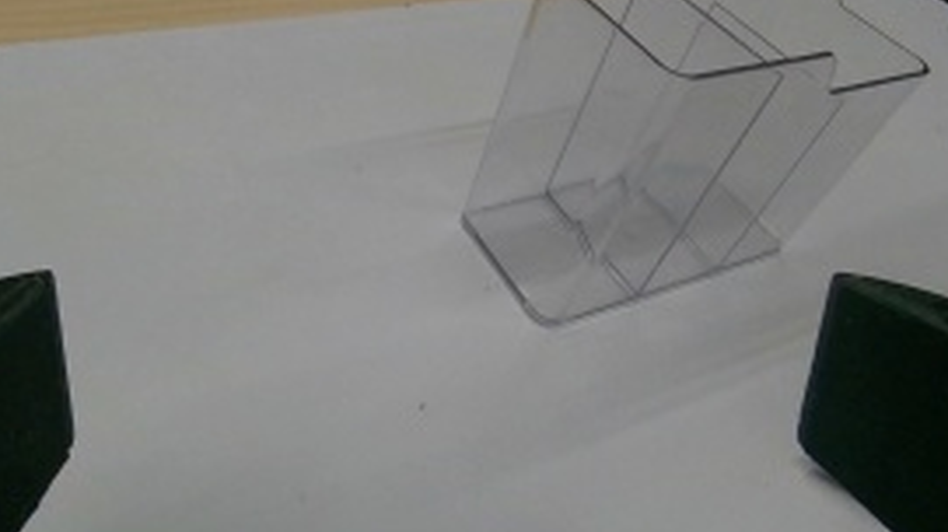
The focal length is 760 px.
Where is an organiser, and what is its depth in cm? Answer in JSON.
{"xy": [708, 85], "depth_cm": 19.2}
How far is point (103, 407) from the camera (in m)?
0.21
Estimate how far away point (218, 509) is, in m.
0.20
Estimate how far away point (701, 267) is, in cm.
28.1
